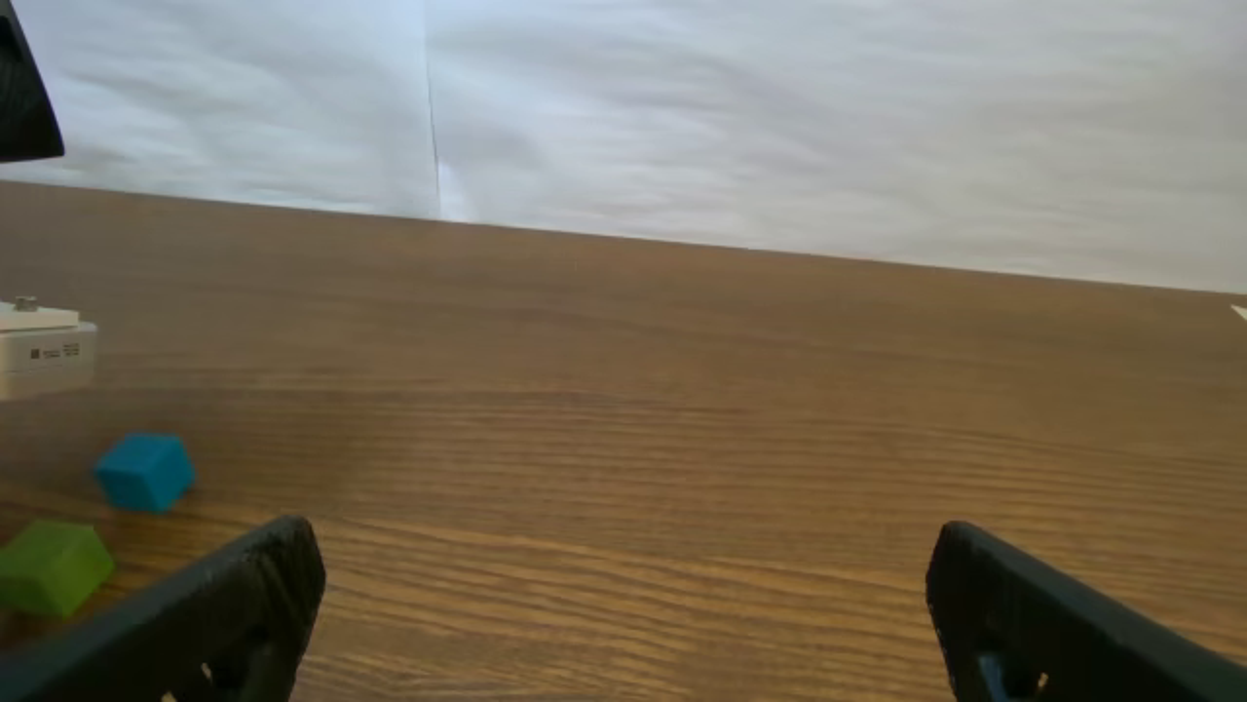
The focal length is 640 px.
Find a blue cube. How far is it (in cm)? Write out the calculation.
Pixel: (143, 470)
Endpoints: (144, 433), (144, 511)
Apparent span = 511 - 433 = 78 px
Physical span: about 3.8 cm
Distance = focal length * physical span / apparent span = 640 * 3.8 / 78 = 31.2 cm
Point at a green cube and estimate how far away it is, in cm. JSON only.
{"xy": [53, 566], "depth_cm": 25.4}
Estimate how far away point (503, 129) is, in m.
0.585
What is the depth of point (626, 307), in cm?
51.5
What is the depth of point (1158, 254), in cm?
59.7
